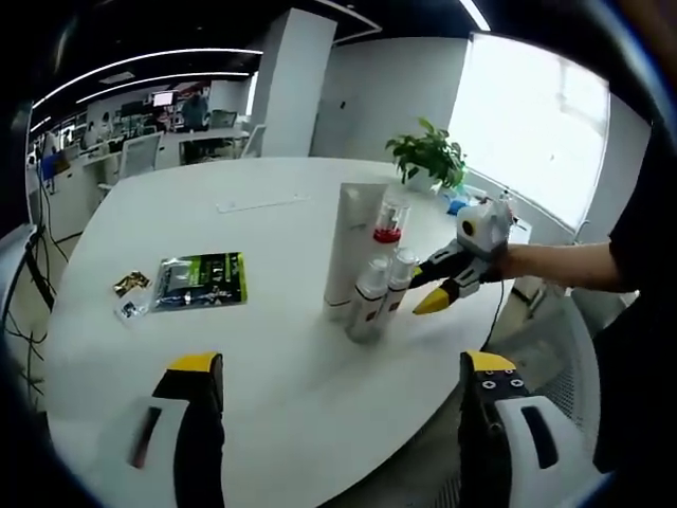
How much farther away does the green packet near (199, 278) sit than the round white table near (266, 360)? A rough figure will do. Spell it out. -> Seven centimetres.
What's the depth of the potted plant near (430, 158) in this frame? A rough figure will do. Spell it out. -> Eighty-nine centimetres.
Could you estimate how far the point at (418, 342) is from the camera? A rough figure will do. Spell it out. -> Twenty-nine centimetres.
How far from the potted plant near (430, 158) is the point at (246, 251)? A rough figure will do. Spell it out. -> Eighty-seven centimetres.
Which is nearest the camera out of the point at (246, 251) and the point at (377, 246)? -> The point at (377, 246).
